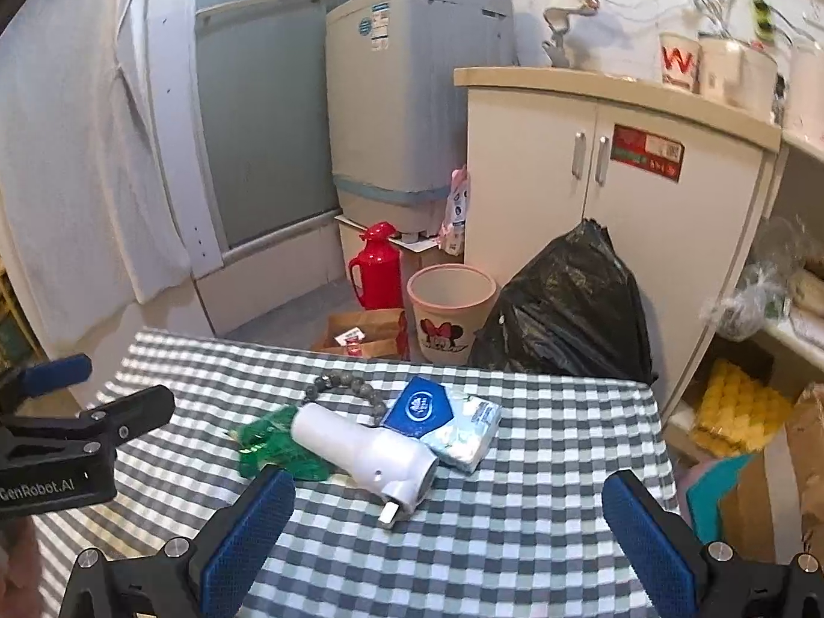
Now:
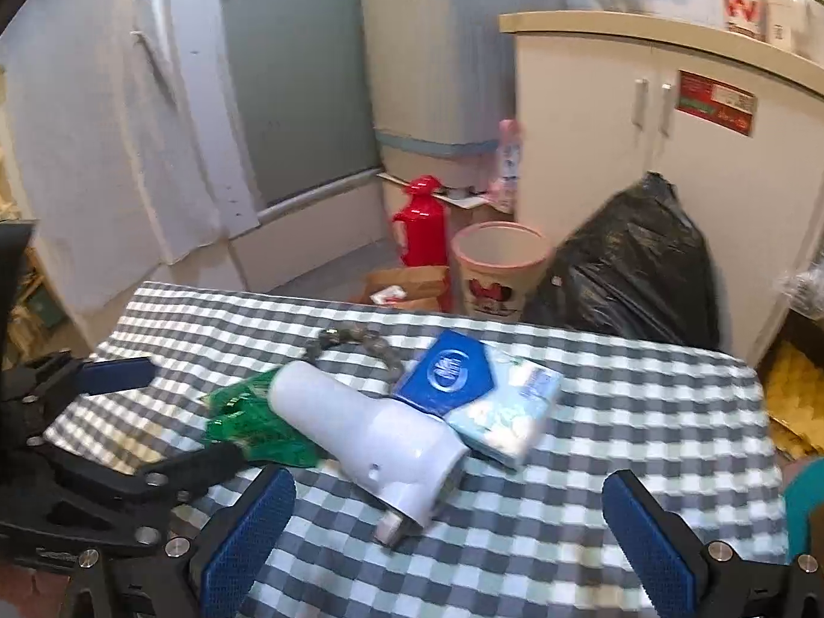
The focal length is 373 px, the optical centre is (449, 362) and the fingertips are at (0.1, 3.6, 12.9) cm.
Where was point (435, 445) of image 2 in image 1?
[417, 456]
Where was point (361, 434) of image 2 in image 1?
[365, 453]
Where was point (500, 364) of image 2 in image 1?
[456, 400]
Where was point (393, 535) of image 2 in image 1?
[391, 520]
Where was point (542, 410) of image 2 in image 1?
[487, 431]
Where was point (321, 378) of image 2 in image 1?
[330, 416]
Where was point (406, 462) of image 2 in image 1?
[399, 468]
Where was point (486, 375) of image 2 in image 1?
[447, 409]
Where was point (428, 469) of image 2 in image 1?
[414, 472]
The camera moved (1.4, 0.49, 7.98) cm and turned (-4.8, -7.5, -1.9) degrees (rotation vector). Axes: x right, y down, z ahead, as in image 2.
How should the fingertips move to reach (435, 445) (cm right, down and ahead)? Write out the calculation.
Match in image 1: (417, 456)
Lens distortion: small
Corrected for the turn = (417, 456) rotated by (4.8, 7.5, 1.9) degrees = (464, 423)
Disparity in x = 464 - 435 = 29 px
Pixels from centre = 464 - 449 = 15 px
Depth = (focal length * move right - pixels from centre * move ahead) / disparity = (373 * 1.4 - 15 * 7.98) / 29 = (522.2 - 119.7) / 29 = 402.5 / 29 = 13.9 cm
Right of the camera = (x - centre x) * depth / focal length = (435 - 449) * 13.9 / 373 = -0.5 cm
Down from the camera = (y - centre y) * depth / focal length = (445 - 362) * 13.9 / 373 = 3.1 cm
Offset = (right, down, depth) - fingertips = (-0.5, 3.1, 13.9) - (0.1, 3.6, 12.9) = (-0.6, -0.5, 1.0) cm
Is that point where the fingertips would close? maybe
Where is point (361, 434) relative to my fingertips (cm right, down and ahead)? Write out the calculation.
Match in image 1: (365, 453)
Lens distortion: small
Corrected for the turn = (365, 453) rotated by (4.8, 7.5, 1.9) degrees = (414, 417)
Disparity in x = 414 - 361 = 53 px
Pixels from centre = 414 - 449 = -35 px
Depth = (focal length * move right - pixels from centre * move ahead) / disparity = (373 * 1.4 - (-35) * 7.98) / 53 = (522.2 - (-279.3)) / 53 = 801.5 / 53 = 15.1 cm
Right of the camera: about -3.7 cm
Down from the camera: about 3.0 cm
Offset = (right, down, depth) - fingertips = (-3.7, 3.0, 15.1) - (0.1, 3.6, 12.9) = (-3.8, -0.6, 2.2) cm
Is that point where the fingertips would close? no
